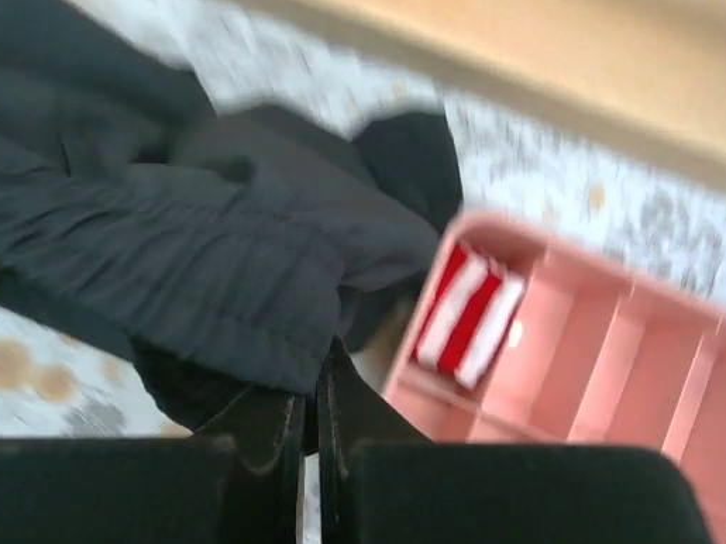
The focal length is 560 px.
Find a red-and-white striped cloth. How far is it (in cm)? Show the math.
Location: (477, 295)
Endpoints: (444, 372), (492, 261)
Span in pixels = sqrt((492 - 444)^2 + (372 - 261)^2) = 121 px
Actual span ≈ 8.0 cm
Depth = focal length * actual span / span in pixels = 560 * 8.0 / 121 = 37.0 cm
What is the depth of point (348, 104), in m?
0.434
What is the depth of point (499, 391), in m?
0.411
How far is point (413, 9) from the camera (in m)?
0.437
